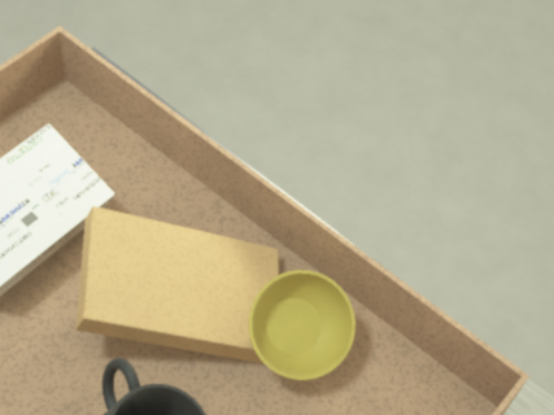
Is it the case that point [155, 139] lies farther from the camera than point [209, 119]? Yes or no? no
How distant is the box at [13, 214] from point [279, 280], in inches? 9.8
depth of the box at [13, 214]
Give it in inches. 39.8
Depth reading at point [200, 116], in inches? 86.7
